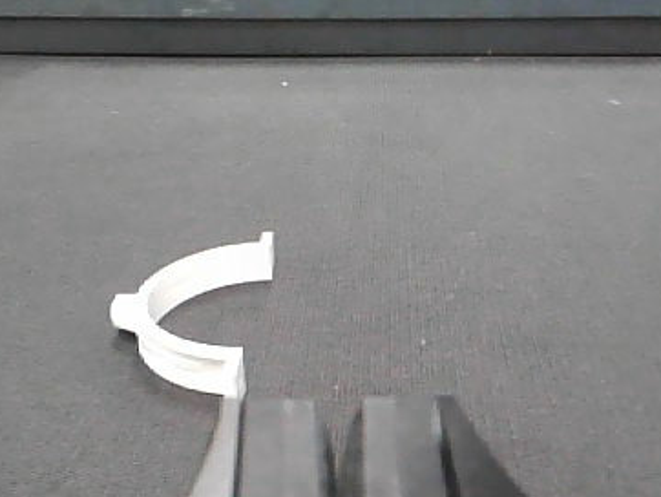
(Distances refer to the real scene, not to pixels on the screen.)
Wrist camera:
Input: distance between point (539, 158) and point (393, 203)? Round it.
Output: Around 14 cm.
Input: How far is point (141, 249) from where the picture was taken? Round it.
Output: Around 53 cm.
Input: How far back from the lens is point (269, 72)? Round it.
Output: Around 90 cm.
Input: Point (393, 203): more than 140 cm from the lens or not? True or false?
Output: False.
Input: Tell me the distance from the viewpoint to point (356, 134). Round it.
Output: Around 72 cm.
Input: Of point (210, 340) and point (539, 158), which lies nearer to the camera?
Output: Point (210, 340).
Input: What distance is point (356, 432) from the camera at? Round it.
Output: Around 11 cm.
